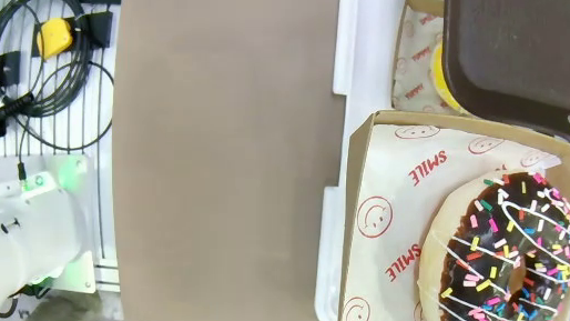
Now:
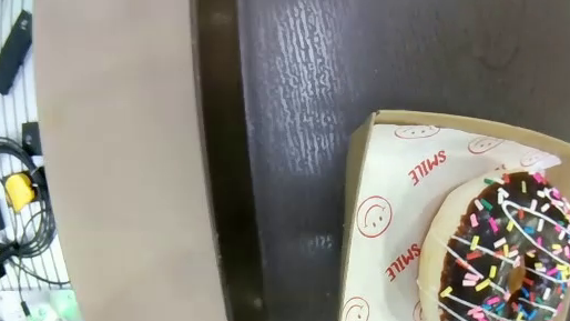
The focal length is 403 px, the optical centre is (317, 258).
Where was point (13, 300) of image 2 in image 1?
[5, 167]
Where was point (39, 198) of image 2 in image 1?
[77, 46]
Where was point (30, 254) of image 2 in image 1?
[41, 114]
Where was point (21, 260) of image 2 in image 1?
[28, 119]
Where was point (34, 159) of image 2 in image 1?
[84, 6]
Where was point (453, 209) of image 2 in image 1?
moved
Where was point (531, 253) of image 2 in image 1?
moved
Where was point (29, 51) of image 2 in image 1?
out of view
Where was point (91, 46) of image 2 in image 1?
out of view
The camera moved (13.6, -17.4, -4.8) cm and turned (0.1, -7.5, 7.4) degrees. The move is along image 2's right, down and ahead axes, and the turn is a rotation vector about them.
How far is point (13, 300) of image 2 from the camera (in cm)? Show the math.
In image 1: (5, 167)
Lens distortion: too large to triangulate
Estimated depth: about 65.2 cm
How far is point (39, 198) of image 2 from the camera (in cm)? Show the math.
In image 1: (77, 46)
Lens distortion: too large to triangulate
Estimated depth: about 57.7 cm
